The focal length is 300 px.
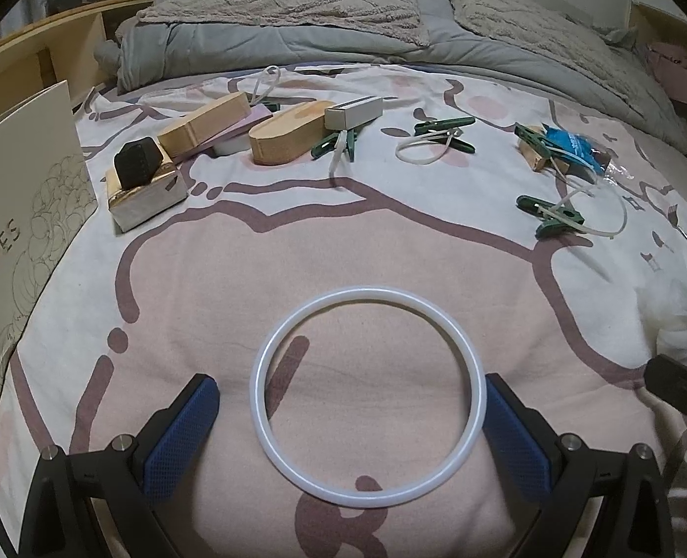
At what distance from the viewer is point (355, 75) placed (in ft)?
0.991

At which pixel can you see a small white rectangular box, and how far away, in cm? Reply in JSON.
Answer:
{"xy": [352, 113], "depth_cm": 21.8}

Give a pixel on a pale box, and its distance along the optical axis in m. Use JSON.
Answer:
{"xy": [149, 203], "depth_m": 0.165}

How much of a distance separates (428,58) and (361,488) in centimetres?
76.6

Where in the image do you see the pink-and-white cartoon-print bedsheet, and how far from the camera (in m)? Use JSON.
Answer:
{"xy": [372, 239], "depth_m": 0.147}

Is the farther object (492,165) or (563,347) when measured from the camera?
(492,165)

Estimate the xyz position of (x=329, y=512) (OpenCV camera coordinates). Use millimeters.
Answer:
(-4, 70, 72)

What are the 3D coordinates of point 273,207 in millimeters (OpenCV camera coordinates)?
(-39, -40, 165)

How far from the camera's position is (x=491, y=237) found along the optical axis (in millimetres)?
150

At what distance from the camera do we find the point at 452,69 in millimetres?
561

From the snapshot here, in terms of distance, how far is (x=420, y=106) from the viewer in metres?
0.266

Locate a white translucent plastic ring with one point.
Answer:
(446, 321)

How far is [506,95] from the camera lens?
0.983 feet

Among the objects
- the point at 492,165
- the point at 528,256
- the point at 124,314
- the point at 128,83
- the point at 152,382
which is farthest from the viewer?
the point at 128,83

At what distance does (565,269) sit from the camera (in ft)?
0.451

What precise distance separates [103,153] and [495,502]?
440 millimetres

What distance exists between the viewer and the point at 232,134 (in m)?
0.221

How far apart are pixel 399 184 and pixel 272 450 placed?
0.161m

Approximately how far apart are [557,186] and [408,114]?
5.96 inches

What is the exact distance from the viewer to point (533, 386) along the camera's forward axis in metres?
0.095

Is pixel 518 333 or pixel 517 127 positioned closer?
pixel 518 333
